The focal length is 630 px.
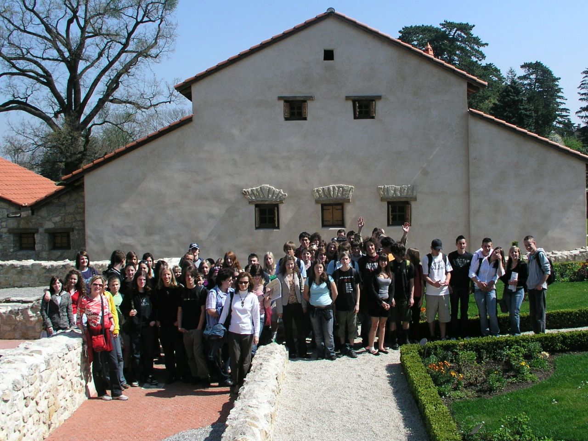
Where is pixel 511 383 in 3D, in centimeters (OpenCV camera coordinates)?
(315, 236, 908)

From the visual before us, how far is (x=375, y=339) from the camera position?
11.5m

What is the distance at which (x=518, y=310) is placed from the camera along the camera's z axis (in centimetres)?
1105

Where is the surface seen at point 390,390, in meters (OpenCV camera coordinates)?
(1.43, 2.51, 9.28)

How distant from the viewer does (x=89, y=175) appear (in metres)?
18.2

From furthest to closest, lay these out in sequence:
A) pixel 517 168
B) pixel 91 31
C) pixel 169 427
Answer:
pixel 91 31
pixel 517 168
pixel 169 427

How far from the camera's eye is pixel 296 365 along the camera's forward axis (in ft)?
34.3

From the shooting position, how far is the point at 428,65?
1792 centimetres

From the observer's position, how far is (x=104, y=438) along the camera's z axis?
815cm

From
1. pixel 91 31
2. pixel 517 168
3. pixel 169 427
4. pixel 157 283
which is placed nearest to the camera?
pixel 169 427

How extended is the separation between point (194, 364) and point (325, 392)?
2.30 metres

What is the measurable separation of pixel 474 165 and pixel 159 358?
1065cm

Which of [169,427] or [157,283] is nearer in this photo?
[169,427]

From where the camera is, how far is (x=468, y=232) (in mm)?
18000

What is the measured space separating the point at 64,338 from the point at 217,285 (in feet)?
7.81

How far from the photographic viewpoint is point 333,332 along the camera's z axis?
11055 millimetres

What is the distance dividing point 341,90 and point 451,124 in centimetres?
330

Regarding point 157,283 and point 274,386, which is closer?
point 274,386

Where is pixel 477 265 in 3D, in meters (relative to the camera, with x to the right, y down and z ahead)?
(3.23, 0.79, 11.06)

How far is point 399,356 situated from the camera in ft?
35.3

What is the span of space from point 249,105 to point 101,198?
5.07 metres

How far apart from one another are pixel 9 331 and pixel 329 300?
24.9 ft

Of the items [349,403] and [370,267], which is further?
[370,267]
